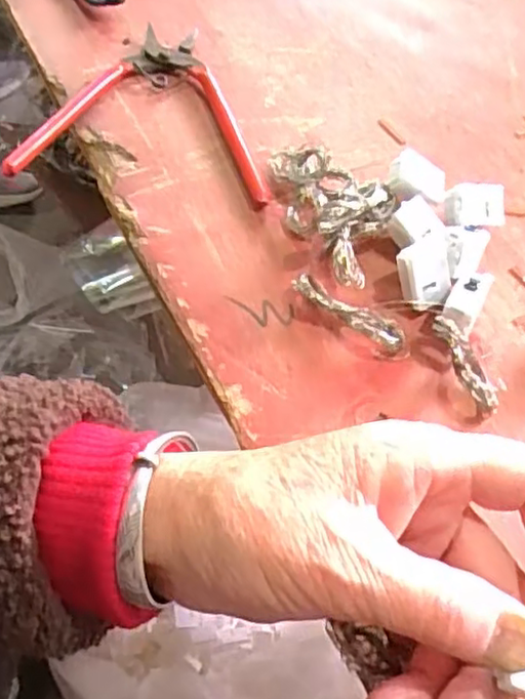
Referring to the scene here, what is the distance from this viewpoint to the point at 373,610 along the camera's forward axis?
17.9 cm

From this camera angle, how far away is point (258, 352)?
301 mm

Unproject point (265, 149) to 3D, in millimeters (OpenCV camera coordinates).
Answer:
(1, -109, 372)

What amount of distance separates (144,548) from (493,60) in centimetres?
37.5

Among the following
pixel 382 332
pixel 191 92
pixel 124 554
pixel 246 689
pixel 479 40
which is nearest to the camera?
pixel 124 554

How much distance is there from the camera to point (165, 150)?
37.1cm

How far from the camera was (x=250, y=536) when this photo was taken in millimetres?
188

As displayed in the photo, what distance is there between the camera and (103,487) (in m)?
0.210

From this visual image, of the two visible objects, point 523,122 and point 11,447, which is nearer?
point 11,447

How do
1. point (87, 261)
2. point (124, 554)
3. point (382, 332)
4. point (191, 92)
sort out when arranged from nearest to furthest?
point (124, 554) < point (382, 332) < point (191, 92) < point (87, 261)

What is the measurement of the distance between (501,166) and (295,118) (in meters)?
0.117

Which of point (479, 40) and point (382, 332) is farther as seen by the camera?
point (479, 40)

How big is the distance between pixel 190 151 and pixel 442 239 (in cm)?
14.5

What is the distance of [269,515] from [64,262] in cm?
55.9

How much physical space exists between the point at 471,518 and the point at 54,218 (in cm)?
97.4

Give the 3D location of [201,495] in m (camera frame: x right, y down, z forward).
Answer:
(-0.017, 0.041, 0.199)

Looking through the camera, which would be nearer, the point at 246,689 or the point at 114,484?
the point at 114,484

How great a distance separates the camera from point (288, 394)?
11.51 inches

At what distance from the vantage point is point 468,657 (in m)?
0.182

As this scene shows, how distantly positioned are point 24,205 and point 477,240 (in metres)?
0.887

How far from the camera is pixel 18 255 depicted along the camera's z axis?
0.682 metres

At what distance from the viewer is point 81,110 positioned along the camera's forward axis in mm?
374

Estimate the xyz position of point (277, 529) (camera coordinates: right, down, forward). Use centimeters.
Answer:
(0.4, 4.8, 18.8)
